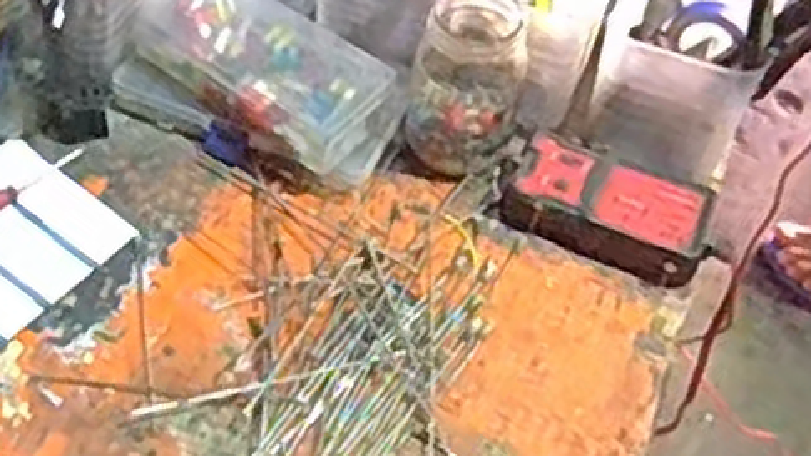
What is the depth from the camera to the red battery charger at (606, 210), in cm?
63.9
